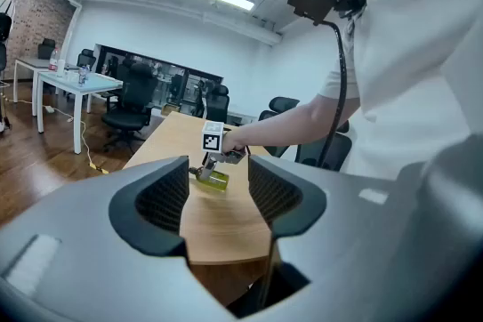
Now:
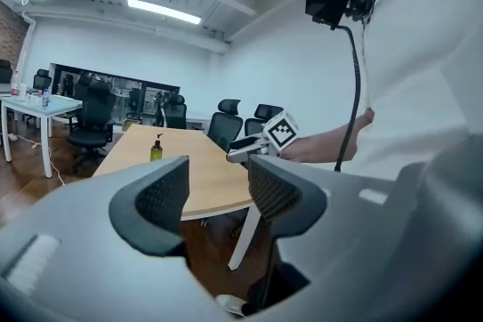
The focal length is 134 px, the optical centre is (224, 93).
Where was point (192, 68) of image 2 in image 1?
[238, 58]
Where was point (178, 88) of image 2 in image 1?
[221, 78]
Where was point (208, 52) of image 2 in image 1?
[257, 43]
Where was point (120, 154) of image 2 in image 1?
[148, 148]
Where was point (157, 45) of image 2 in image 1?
[204, 32]
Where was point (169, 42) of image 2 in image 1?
[216, 30]
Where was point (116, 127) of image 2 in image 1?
[155, 110]
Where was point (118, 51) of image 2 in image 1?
[165, 36]
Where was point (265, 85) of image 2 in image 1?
[321, 87]
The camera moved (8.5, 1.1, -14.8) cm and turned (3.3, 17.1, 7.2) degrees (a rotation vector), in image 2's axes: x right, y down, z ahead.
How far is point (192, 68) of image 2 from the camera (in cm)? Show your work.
In image 1: (238, 58)
Lens distortion: small
With the camera's turn undone = (238, 58) rotated by (-3.3, -17.1, -7.2) degrees = (194, 67)
Shift in x = 194 - 192 = 2 px, too small to triangulate
Depth by eye: about 282.2 cm
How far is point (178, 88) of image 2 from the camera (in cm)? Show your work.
In image 1: (221, 78)
Lens distortion: small
With the camera's turn undone = (221, 78) rotated by (-3.3, -17.1, -7.2) degrees = (178, 88)
Shift in x = 178 - 178 = 0 px, too small to triangulate
Depth by eye: about 270.9 cm
